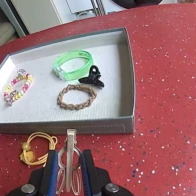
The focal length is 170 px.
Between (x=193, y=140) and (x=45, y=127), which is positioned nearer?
(x=193, y=140)

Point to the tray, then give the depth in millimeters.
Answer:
(50, 126), 213 millimeters

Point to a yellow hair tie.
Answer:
[39,149]

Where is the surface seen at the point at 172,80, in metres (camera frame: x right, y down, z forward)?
(0.117, -0.029, 0.251)

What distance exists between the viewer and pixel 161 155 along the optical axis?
0.596 ft

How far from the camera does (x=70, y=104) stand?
25.1cm

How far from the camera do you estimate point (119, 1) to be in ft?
3.837

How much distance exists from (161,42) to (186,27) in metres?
0.097

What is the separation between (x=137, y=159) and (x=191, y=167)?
0.065 metres

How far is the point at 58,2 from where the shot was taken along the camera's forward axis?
3.491ft

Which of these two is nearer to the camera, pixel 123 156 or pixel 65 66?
pixel 123 156

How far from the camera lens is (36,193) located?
6.6cm

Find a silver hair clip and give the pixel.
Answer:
(70,161)

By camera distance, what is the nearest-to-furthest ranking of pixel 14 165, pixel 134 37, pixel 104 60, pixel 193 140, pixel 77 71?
pixel 193 140, pixel 14 165, pixel 77 71, pixel 104 60, pixel 134 37

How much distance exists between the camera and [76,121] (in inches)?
7.74

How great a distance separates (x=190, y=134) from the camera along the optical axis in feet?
0.619

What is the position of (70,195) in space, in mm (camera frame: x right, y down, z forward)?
(-28, 110, 171)

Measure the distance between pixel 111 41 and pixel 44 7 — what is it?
2.834 feet

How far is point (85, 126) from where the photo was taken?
0.663 ft

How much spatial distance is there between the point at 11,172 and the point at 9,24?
1197mm

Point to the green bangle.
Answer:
(73,63)
